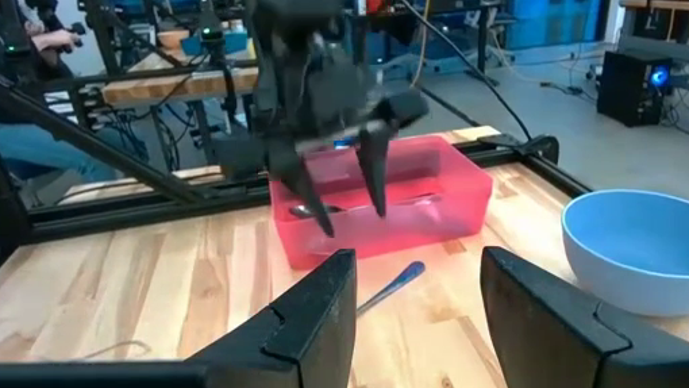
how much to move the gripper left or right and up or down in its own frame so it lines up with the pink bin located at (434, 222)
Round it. 2 inches to the right, 6 inches down
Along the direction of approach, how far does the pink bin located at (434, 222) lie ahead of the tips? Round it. ~15 inches
